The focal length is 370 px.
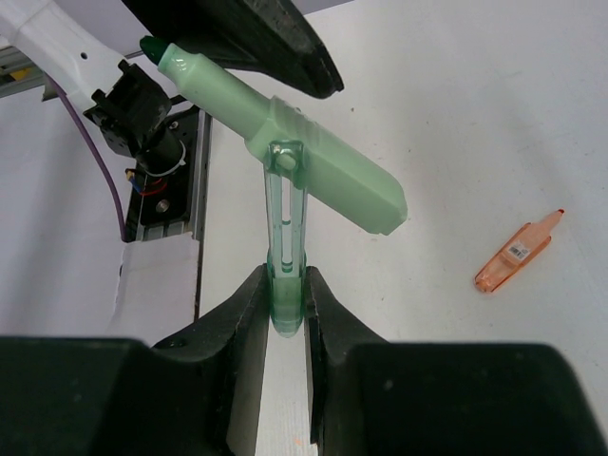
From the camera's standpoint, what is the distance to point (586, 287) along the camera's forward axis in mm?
330

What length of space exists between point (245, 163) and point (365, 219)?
41.5 centimetres

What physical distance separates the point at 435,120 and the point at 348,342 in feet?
1.452

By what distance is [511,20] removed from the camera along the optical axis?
505 millimetres

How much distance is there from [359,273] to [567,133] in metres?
0.277

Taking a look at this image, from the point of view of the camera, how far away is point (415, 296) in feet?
1.195

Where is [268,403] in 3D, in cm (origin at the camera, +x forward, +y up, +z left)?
(35.1, -16.1, 3.4)

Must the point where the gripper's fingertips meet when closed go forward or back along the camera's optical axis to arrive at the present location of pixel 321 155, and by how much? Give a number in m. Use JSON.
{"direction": "back", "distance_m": 0.055}

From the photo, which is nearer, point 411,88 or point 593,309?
point 593,309

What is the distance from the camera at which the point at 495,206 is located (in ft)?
1.268

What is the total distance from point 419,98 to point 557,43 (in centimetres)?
18.4

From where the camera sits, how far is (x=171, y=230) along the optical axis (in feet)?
1.573

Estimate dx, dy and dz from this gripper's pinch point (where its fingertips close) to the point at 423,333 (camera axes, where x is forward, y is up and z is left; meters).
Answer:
(0.197, -0.077, -0.117)

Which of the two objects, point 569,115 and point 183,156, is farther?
point 183,156

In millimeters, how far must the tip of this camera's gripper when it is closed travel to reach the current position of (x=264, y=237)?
294

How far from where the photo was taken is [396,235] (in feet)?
1.312

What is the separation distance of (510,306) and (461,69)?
0.319 metres

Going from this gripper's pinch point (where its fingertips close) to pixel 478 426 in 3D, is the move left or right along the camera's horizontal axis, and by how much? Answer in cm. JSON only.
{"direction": "right", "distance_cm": 2.1}

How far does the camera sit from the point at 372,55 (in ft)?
1.780

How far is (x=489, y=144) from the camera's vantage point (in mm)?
423

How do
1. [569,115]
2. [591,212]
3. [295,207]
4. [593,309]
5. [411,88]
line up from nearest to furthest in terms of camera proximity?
[295,207] → [593,309] → [591,212] → [569,115] → [411,88]

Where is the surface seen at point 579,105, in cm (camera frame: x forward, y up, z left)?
(41.7, 14.5, -31.1)

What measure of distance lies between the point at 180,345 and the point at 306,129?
5.8 centimetres

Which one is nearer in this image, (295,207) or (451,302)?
(295,207)

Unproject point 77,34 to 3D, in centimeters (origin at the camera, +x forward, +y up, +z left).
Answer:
(37.3, 20.2, 23.0)

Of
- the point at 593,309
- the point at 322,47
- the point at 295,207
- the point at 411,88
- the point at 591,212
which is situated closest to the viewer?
the point at 322,47

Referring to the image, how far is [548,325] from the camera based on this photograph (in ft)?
1.061
